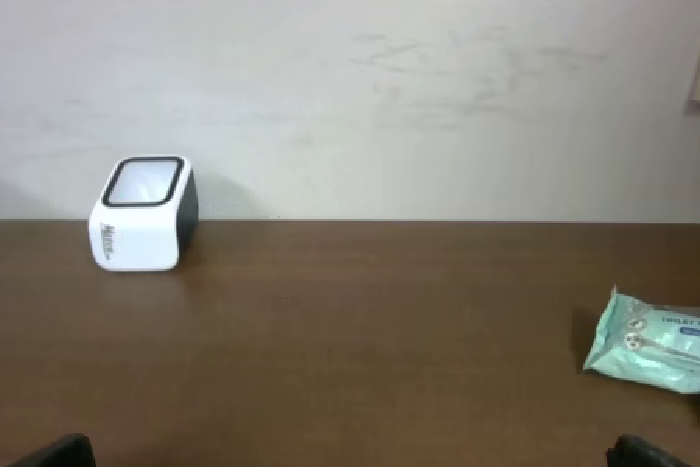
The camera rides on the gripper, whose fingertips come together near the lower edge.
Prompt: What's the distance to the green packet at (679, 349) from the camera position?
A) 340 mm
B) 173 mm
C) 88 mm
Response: A) 340 mm

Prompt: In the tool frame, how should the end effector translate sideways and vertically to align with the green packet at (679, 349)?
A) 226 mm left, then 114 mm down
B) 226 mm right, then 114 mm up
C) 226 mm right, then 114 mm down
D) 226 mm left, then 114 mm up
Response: C) 226 mm right, then 114 mm down

